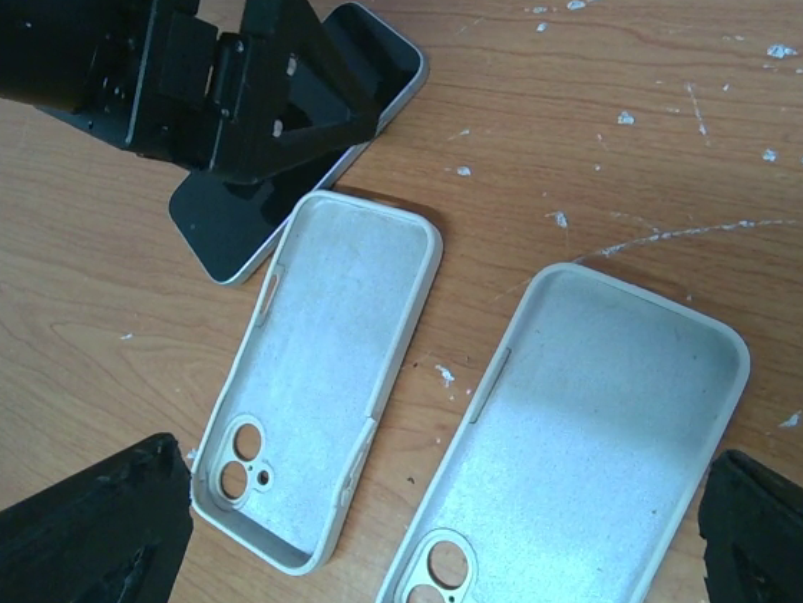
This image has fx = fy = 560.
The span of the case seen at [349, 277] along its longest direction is 0.154 m.
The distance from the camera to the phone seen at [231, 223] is 0.275 m.
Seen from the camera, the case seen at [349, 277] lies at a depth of 0.250 m.
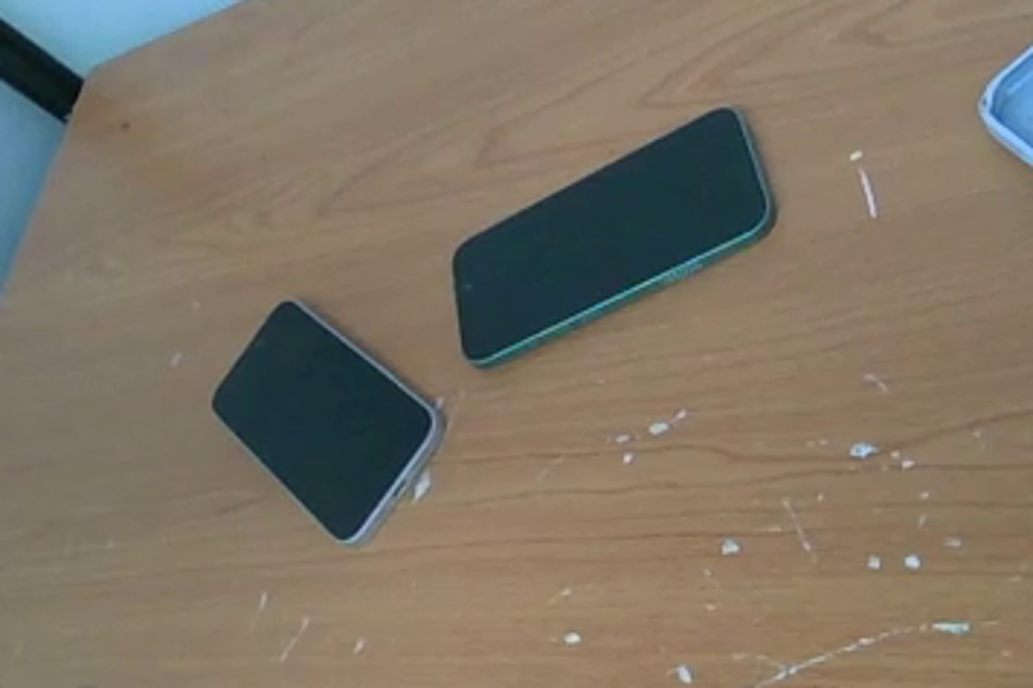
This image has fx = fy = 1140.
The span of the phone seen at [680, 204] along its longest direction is 0.145 m.
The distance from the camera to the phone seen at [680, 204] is 0.467 m.
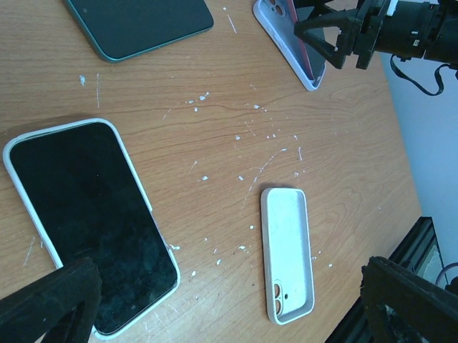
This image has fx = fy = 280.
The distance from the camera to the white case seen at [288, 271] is 0.334 m.
